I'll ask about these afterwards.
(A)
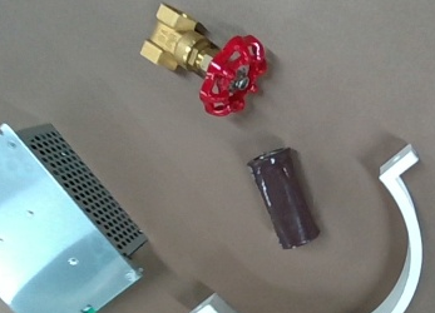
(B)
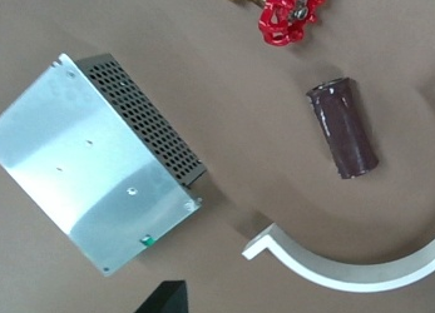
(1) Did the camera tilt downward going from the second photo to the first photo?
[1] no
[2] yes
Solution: 1
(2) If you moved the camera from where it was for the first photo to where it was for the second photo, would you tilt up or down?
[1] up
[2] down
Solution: 2
